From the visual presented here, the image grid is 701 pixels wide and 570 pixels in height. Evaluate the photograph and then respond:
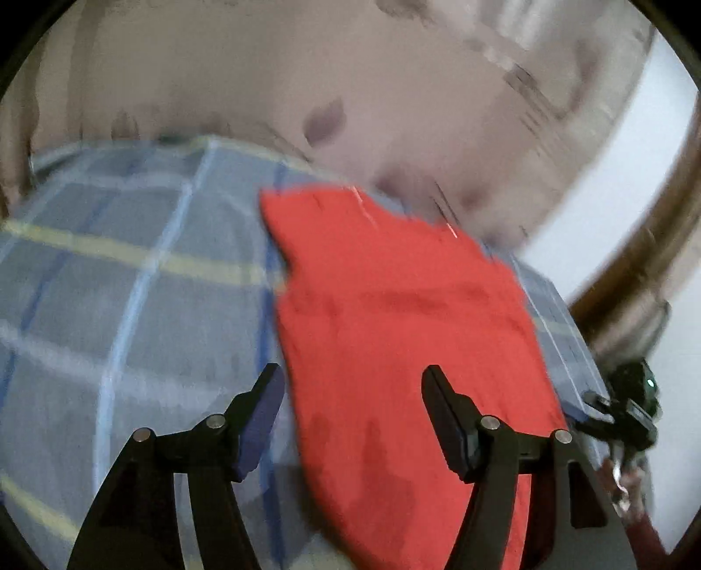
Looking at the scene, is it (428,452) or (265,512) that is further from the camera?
(428,452)

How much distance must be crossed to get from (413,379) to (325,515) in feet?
0.41

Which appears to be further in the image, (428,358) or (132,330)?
(428,358)

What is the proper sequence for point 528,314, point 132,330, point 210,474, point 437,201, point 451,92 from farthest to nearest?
point 437,201 > point 528,314 > point 451,92 > point 132,330 > point 210,474

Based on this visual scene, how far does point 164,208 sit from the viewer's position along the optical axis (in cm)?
20.9

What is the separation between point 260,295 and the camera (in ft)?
0.67

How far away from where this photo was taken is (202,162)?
0.28m

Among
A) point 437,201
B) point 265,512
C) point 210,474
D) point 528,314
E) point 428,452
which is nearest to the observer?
point 210,474

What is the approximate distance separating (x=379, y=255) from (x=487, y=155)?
28.7 centimetres

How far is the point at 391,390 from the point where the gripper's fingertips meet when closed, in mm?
76

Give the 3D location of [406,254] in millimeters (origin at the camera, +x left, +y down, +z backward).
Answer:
(-68, -50, -326)

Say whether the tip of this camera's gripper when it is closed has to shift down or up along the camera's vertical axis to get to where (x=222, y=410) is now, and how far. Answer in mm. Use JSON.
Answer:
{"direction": "down", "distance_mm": 33}

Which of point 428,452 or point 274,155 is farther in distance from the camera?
point 274,155

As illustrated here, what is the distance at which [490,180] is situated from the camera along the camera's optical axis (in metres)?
0.41

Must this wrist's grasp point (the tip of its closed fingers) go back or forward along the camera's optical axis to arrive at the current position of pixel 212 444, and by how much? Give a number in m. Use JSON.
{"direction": "back", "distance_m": 0.069}

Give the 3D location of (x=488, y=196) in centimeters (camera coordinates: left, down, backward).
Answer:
(-26.2, -19.1, -44.6)

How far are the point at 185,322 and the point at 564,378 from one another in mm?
528

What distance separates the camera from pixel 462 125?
0.34 m

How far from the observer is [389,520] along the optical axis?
0.402ft

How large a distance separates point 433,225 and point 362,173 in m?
0.15

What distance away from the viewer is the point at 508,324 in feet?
1.13

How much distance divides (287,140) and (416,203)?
9.91 inches

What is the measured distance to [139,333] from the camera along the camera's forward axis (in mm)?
136

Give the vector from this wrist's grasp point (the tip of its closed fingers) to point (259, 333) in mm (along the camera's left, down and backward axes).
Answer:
(66, -7, -54)

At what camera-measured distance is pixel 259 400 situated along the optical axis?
0.276 feet

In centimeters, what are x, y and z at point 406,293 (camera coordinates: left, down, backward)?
(-5.7, -0.2, -27.5)

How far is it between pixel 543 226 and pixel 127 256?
0.76 meters
